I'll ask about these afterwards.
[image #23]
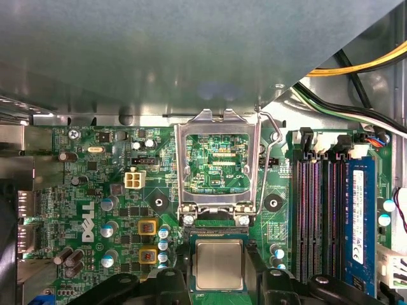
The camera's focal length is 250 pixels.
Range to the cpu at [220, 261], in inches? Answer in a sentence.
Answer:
Its depth is about 6.2 inches.
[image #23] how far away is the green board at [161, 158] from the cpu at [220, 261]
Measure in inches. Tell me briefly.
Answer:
Just about 2.9 inches.
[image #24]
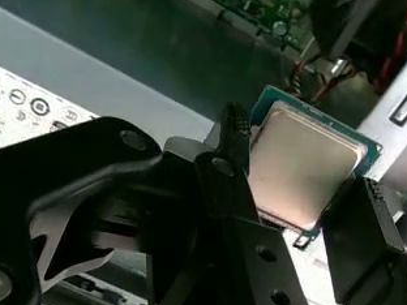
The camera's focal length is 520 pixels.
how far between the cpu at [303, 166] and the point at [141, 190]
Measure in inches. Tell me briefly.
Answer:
About 2.2 inches, straight-line.
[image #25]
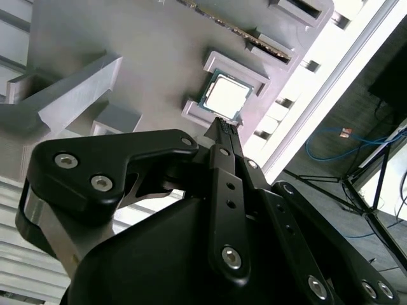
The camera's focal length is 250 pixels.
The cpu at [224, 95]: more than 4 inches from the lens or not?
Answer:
Yep.
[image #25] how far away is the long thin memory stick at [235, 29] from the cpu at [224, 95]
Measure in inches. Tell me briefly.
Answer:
Looks like 2.2 inches.
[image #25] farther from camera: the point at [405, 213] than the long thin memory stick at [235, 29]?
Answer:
Yep.
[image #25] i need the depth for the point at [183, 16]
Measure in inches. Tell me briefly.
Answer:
Approximately 8.0 inches.
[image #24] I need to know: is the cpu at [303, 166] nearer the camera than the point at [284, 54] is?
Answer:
Yep.
